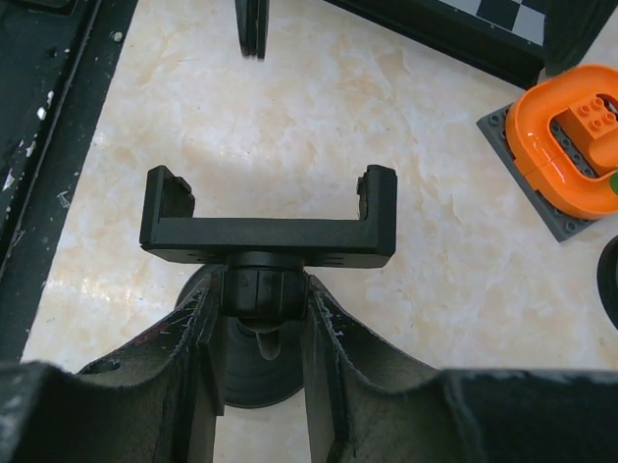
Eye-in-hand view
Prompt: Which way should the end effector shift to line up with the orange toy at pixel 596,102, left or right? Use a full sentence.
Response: Measured against the claw, the orange toy at pixel 596,102 lies right.

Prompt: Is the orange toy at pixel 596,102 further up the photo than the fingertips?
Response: Yes.

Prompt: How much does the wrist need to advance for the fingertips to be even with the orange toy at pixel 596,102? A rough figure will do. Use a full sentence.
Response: In the pointing direction, the distance still to close between the jaws and the orange toy at pixel 596,102 is 10 inches.

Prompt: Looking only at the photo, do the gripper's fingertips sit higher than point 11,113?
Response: No.

